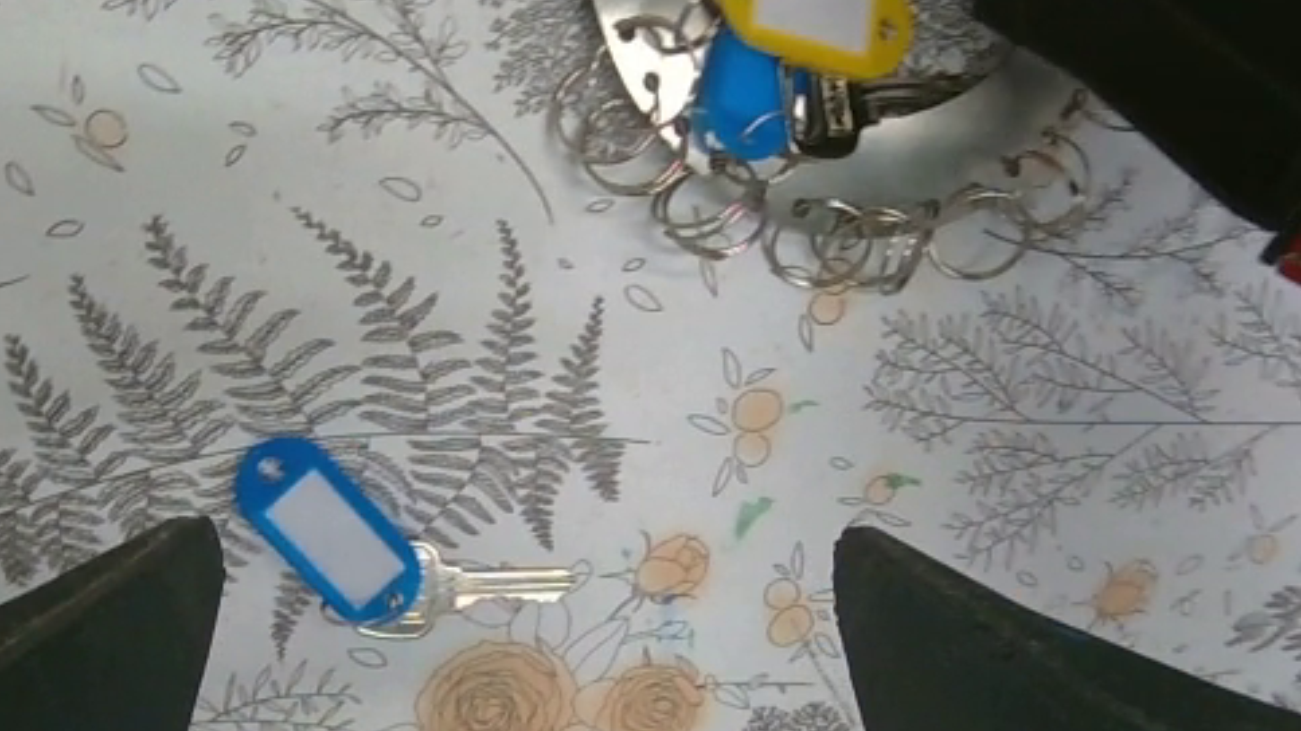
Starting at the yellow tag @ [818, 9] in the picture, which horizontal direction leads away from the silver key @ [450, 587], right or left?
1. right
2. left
1
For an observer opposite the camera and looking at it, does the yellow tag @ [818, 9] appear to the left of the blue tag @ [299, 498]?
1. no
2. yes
2
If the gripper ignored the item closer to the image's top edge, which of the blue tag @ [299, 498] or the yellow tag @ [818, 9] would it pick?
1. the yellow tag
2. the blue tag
2
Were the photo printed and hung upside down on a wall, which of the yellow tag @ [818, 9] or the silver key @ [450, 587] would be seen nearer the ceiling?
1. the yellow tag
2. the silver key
2
